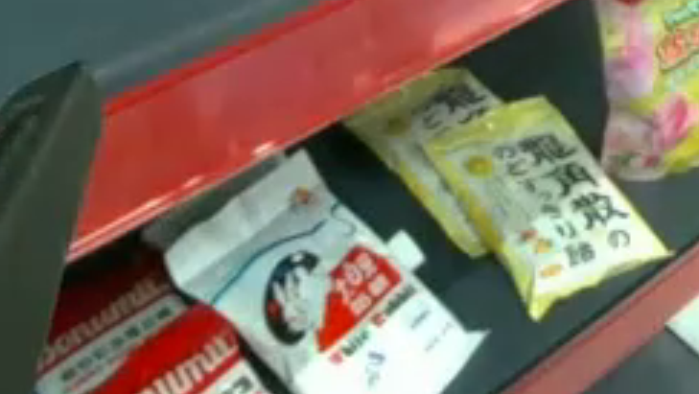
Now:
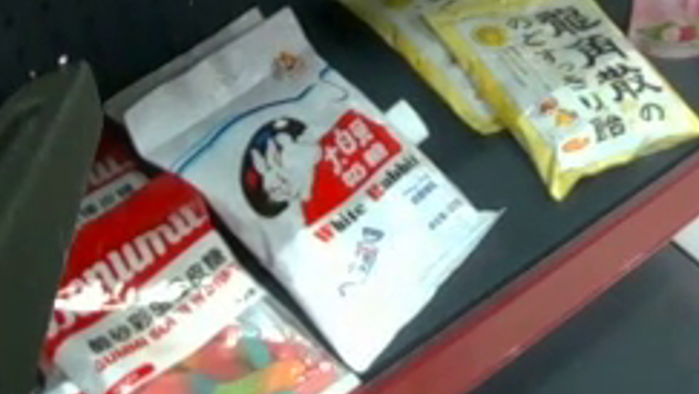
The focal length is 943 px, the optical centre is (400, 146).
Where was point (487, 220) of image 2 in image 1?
[474, 340]
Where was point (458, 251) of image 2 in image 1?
[449, 370]
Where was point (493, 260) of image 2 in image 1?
[479, 376]
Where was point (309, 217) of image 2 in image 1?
[322, 343]
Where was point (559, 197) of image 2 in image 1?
[537, 317]
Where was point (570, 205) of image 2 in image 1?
[547, 325]
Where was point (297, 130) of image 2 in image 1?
[312, 263]
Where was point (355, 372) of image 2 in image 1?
out of view
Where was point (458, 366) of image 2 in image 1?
out of view
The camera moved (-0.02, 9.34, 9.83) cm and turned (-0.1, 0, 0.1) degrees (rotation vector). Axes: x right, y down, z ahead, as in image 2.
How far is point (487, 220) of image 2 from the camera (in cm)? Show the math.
In image 1: (474, 340)
Lens distortion: small
Without the rotation = (474, 340) rotated by (0.1, 0, -0.1) degrees = (474, 338)
Shift in y = 338 - 220 = 118 px
Pixels from centre = 338 - 146 = 192 px
Depth = (focal length × move down - pixels from centre × move ahead) / shift = (943 × 9.34 - 192 × 9.83) / 118 = (8807.62 - 1887.36) / 118 = 6920.26 / 118 = 58.6 cm
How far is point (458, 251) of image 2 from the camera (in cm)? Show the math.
In image 1: (449, 370)
Lens distortion: small
Without the rotation = (449, 370) rotated by (0.1, 0, -0.1) degrees = (449, 368)
Shift in y = 368 - 251 = 117 px
Pixels from centre = 368 - 146 = 222 px
Depth = (focal length × move down - pixels from centre × move ahead) / shift = (943 × 9.34 - 222 × 9.83) / 117 = (8807.62 - 2182.26) / 117 = 6625.36 / 117 = 56.6 cm
